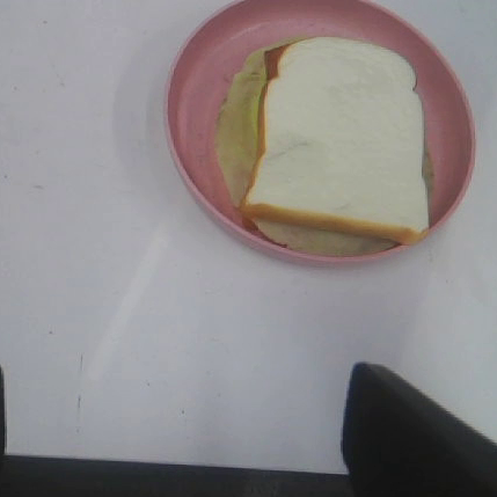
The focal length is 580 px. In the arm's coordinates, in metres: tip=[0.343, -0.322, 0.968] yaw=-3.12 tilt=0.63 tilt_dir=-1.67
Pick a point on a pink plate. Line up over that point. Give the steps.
Pink plate: at (248, 26)
Spot straight below the gripper: (133, 408)
Offset right in the picture ≈ 0.076 m
Offset up in the picture ≈ 0.262 m
Picture right, in the arm's axes = (cos(yaw), sin(yaw)) = (cos(-3.12), sin(-3.12)) = (-1.000, -0.022)
Picture up, in the arm's axes = (-sin(yaw), cos(yaw)) = (0.022, -1.000)
Move = offset right × picture right + offset up × picture up = 0.076 × (-1.000, -0.022) + 0.262 × (0.022, -1.000) = (-0.070, -0.264) m
Goal = tip + move = (0.343, -0.322) + (-0.070, -0.264) = (0.273, -0.586) m
Length of the move = √((-0.070)² + (-0.264)²) = 0.273 m
Already lined up (within 0.02 m)? 0.273 ≥ 0.02, so no
